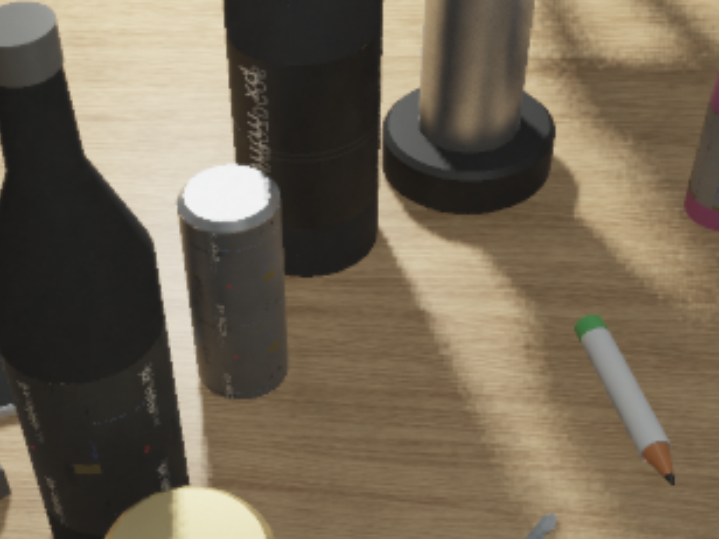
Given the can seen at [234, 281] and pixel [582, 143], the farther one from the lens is pixel [582, 143].
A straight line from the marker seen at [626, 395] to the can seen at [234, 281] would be 22.0 cm long.
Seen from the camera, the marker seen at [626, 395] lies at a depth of 68.5 cm.
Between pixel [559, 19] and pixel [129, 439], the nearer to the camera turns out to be pixel [129, 439].
